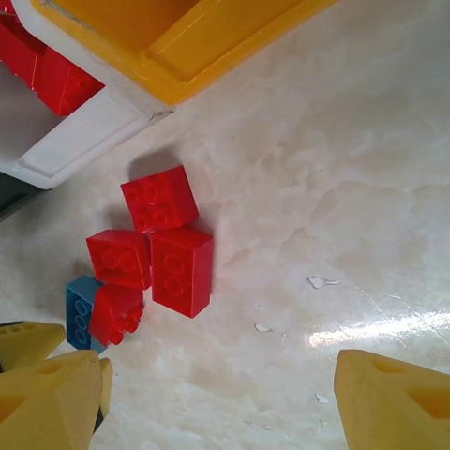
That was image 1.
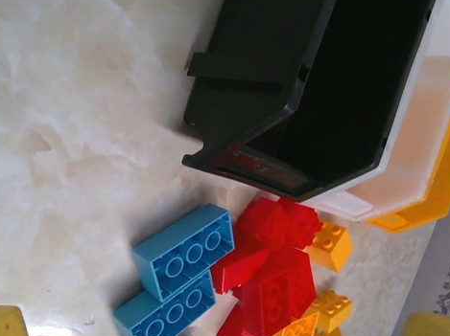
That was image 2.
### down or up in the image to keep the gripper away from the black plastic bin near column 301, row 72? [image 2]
Down

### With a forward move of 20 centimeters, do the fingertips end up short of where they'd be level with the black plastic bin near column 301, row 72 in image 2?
No

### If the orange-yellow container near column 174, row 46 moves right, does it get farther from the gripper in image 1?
No

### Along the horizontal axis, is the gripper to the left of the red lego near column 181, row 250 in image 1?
No

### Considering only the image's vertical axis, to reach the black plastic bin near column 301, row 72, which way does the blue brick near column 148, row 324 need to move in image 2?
Up

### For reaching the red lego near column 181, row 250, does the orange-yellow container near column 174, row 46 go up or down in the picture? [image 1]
Down

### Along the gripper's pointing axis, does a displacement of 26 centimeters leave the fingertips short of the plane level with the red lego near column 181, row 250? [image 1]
No

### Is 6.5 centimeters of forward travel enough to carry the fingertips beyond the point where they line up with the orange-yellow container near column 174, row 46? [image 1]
No

